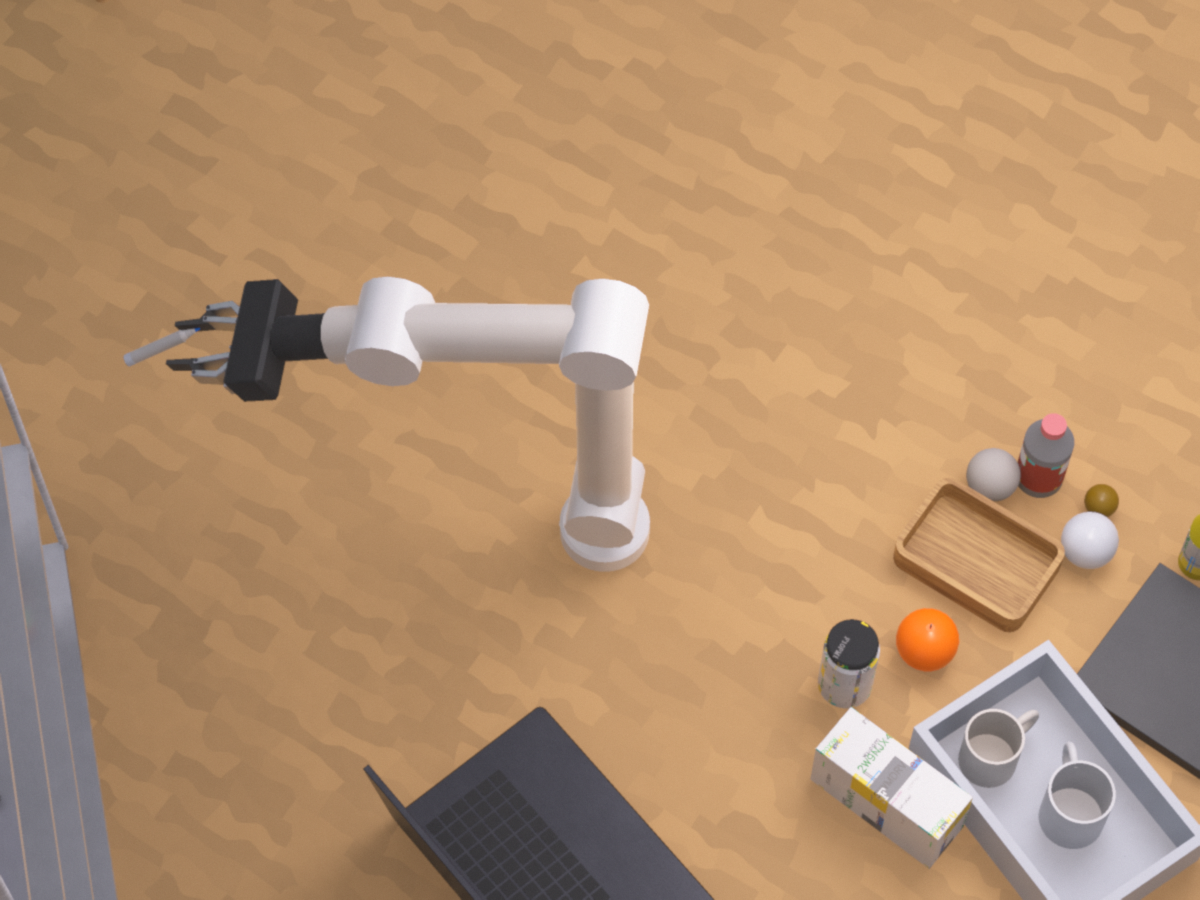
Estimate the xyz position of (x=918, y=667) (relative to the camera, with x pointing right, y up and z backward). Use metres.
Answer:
(0.382, -0.261, -3.487)

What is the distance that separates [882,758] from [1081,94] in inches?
41.26

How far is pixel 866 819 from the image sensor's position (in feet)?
11.24

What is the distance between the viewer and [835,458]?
11.992 feet

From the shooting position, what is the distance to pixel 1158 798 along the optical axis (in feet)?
11.10

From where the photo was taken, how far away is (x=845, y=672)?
133.94 inches

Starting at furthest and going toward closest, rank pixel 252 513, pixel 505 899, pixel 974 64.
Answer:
pixel 974 64 > pixel 252 513 > pixel 505 899

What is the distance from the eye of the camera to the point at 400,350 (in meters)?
3.19

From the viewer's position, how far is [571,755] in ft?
11.35

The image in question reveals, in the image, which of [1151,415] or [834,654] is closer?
[834,654]

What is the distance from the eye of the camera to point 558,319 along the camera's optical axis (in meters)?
3.16

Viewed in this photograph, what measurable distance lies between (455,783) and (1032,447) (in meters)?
0.81

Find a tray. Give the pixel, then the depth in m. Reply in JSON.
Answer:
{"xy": [978, 554], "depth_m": 3.590}

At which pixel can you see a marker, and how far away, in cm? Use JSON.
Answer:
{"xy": [158, 346], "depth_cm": 335.7}

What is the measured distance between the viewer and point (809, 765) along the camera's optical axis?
3465mm

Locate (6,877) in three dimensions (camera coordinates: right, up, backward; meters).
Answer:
(-0.522, -0.376, -2.559)

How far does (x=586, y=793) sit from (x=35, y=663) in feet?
2.19

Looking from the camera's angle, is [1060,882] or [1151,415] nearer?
[1060,882]

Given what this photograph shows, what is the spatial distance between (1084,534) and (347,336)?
3.112 ft
